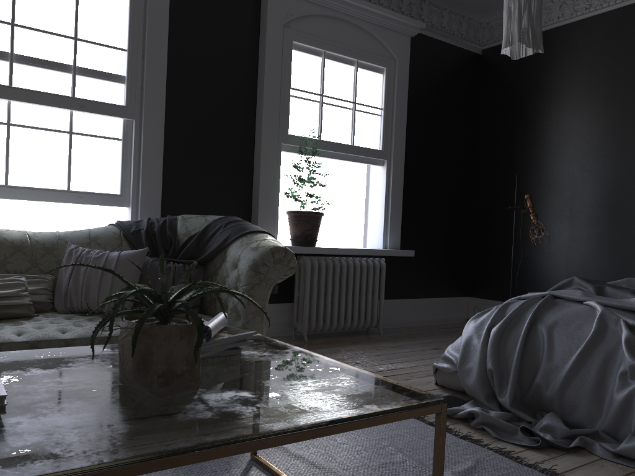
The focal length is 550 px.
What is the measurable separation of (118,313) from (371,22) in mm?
5230

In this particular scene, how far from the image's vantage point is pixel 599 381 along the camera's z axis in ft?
9.53

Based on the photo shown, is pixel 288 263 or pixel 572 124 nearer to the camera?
pixel 288 263

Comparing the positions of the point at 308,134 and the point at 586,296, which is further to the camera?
the point at 308,134

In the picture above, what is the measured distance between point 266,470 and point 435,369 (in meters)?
1.83

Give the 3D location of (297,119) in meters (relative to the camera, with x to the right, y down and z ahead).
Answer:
(-0.20, -1.28, 5.44)

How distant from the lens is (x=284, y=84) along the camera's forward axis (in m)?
5.31

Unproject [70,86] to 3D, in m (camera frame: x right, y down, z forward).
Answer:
(-1.91, -1.26, 4.25)

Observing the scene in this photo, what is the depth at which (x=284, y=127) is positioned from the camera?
5.33m

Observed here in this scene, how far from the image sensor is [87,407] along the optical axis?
134cm

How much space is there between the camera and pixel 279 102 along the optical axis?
525 cm

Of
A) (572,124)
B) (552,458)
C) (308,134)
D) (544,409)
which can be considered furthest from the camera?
(572,124)

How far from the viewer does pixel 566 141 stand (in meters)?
6.11

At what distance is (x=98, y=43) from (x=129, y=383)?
3688mm

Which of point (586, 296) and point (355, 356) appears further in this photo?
point (355, 356)

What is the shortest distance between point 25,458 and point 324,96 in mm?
5013

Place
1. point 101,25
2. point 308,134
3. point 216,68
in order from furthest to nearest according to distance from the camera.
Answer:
1. point 308,134
2. point 216,68
3. point 101,25

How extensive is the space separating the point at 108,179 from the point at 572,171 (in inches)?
188

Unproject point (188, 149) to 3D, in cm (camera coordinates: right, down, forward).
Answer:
(-115, -89, 490)

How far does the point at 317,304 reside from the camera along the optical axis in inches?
213

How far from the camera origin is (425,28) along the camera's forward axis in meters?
6.17

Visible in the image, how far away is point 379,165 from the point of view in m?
6.12

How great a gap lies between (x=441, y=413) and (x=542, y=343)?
6.40 feet
